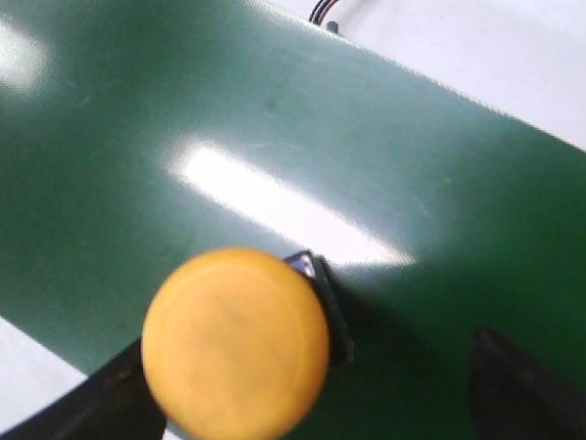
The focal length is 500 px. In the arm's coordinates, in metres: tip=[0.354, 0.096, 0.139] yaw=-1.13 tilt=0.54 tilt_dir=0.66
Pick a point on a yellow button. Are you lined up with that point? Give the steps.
Yellow button: at (236, 345)
Going straight down, the gripper lands at: (327, 372)
Gap right in the picture ≈ -0.011 m
Gap up in the picture ≈ 0.007 m
Picture right, in the arm's axes = (cos(yaw), sin(yaw)) = (cos(-1.13), sin(-1.13)) = (0.427, -0.904)
Picture up, in the arm's axes = (-sin(yaw), cos(yaw)) = (0.904, 0.427)
Move = gap right × picture right + gap up × picture up = -0.011 × (0.427, -0.904) + 0.007 × (0.904, 0.427) = (0.002, 0.013) m
Goal = tip + move = (0.354, 0.096) + (0.002, 0.013) = (0.356, 0.109) m
Distance to move = √(0.002² + 0.013²) = 0.013 m
Lined up (within 0.02 m)? 0.013 < 0.02, so yes
